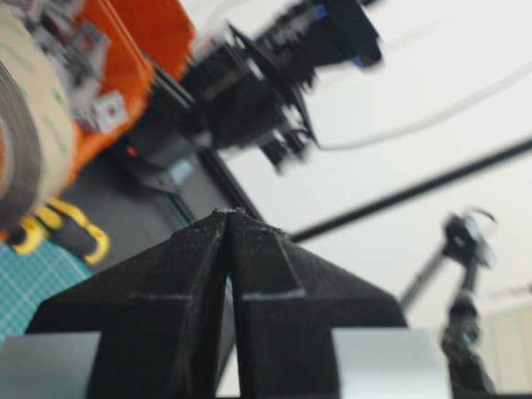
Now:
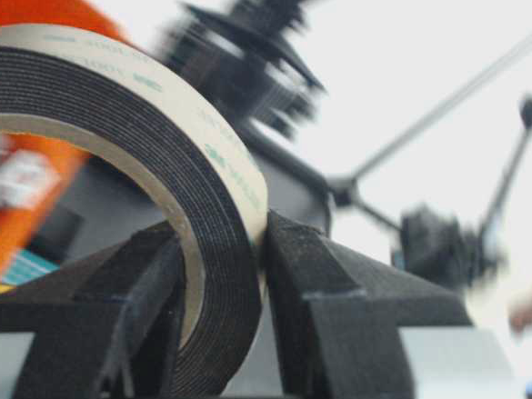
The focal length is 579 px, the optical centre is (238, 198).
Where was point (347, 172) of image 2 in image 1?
[289, 231]
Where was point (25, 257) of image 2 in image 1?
hidden
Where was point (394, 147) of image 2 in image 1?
[336, 222]
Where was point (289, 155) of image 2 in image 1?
[247, 199]
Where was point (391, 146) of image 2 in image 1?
[335, 221]
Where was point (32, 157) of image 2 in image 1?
[122, 99]
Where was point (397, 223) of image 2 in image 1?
hidden
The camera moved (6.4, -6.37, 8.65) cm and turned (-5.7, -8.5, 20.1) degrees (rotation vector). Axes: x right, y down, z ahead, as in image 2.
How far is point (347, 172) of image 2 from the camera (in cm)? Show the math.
Match in image 1: (289, 231)
Lens distortion: small
With the camera's turn undone = (289, 231) rotated by (5.7, 8.5, -20.1) degrees = (374, 139)
Parallax in y = 139 − 172 = -33 px
Pixels from centre = 139 − 198 = -59 px
Depth = (focal length × move down − pixels from centre × move ahead) ÷ parallax = (579 × (-6.37) − (-59) × 8.65) ÷ (-33) = (-3688.23 − (-510.35)) ÷ (-33) = -3177.88 ÷ (-33) = 96.3 cm
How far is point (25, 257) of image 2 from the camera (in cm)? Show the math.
Match in image 1: hidden, so can't triangulate
Estimated depth ≈ 58.6 cm
